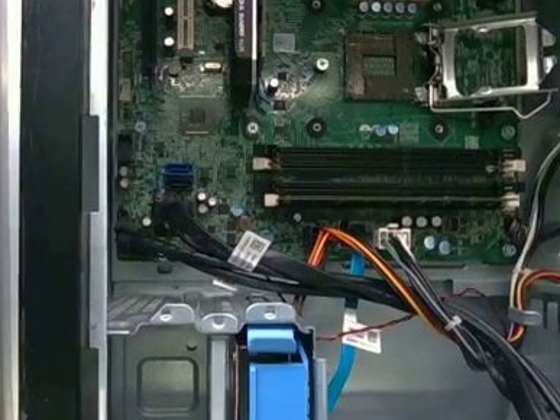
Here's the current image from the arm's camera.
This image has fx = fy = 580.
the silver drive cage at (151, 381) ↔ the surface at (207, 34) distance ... 0.213 m
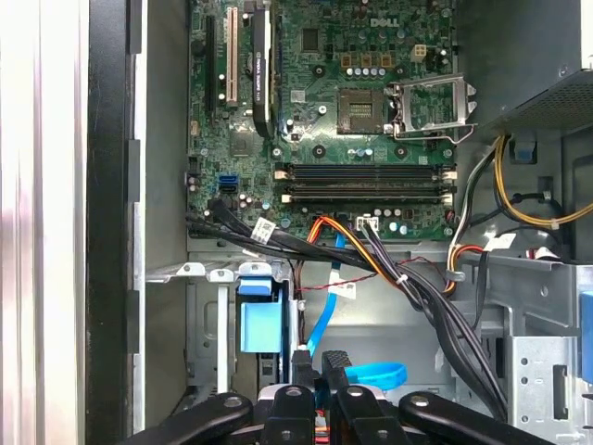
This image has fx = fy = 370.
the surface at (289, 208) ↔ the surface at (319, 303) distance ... 0.095 m
